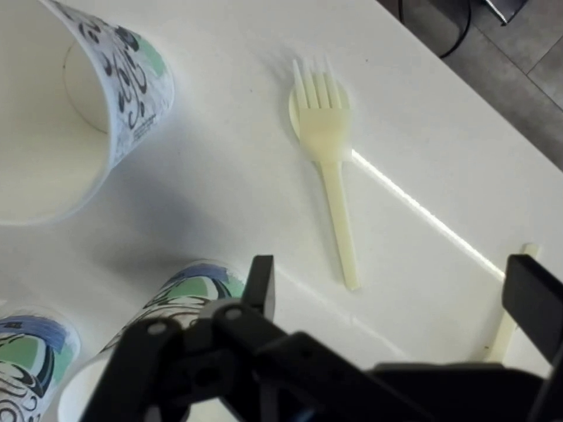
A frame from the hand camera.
(1) Which has the larger depth value, the spot at x=505, y=339 or the spot at x=372, y=56?
Solution: The spot at x=505, y=339
(2) how much deeper in the frame is the spot at x=292, y=288 than the pale fork @ x=325, y=132
(in centimeters) Round it.
Solution: 4 cm
(3) Depth to the spot at x=111, y=143, please. (in centimeters) Round it.
Solution: 16 cm
(4) Looking at this photo, what's the depth of the spot at x=228, y=231 (centimeters)? Round it.
Solution: 29 cm
